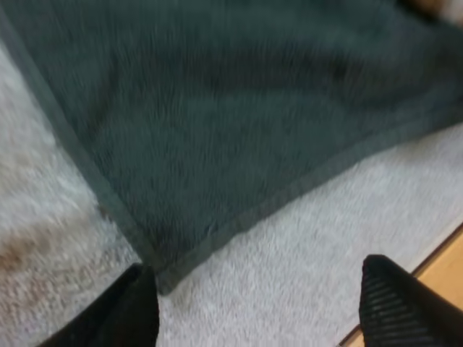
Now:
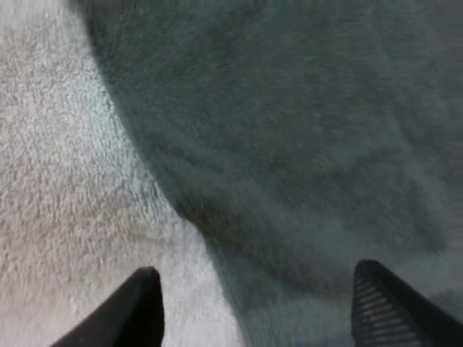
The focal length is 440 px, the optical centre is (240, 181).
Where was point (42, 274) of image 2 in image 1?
out of view
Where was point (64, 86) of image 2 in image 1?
out of view
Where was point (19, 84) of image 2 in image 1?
out of view
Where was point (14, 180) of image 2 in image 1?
out of view
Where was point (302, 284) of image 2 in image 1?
[101, 104]
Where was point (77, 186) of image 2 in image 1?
out of view
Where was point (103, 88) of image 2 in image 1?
out of view
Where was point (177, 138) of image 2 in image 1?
out of view
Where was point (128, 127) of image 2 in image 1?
out of view
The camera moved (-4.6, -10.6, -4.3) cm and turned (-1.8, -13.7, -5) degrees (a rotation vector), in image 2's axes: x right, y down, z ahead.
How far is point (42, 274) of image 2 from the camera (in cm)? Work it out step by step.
Match in image 1: out of view, so can't triangulate
Estimated depth ~ 22.4 cm
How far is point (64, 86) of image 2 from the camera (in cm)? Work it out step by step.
Match in image 1: out of view, so can't triangulate
Estimated depth ~ 22.3 cm
